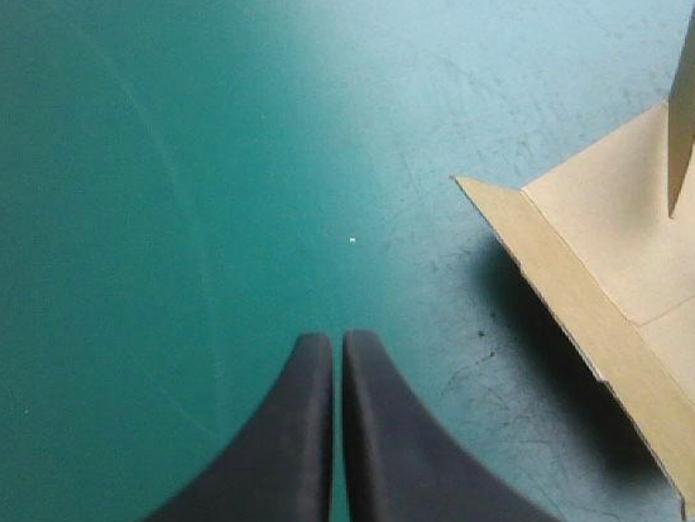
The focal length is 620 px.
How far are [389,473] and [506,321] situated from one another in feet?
1.012

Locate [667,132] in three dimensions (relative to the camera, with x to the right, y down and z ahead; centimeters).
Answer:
(19.3, -7.8, 38.1)

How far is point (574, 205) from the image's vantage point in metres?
0.381

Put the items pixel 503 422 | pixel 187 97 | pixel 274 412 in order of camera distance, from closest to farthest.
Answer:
pixel 274 412 → pixel 503 422 → pixel 187 97

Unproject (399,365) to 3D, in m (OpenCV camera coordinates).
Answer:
(0.031, 0.061, 0.375)

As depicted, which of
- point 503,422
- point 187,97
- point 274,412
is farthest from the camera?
point 187,97

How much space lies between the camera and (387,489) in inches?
2.77

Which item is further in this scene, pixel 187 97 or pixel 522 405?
pixel 187 97

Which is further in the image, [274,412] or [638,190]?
[638,190]

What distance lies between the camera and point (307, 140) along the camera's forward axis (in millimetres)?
433

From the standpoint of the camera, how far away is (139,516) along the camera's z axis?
0.380m

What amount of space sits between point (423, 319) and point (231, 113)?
20.8cm

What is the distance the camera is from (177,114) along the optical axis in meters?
0.463

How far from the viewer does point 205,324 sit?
0.408m

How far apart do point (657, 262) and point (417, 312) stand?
0.451 feet

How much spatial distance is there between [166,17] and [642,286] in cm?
40.2

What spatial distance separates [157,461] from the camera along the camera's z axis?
1.270 ft

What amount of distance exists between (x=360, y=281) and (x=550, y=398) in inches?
4.98

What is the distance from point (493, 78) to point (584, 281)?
15.3cm

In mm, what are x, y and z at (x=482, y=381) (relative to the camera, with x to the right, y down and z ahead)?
(76, 67, 363)

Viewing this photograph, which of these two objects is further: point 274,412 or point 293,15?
point 293,15

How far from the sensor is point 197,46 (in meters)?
0.479

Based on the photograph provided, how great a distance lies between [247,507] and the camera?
0.067m
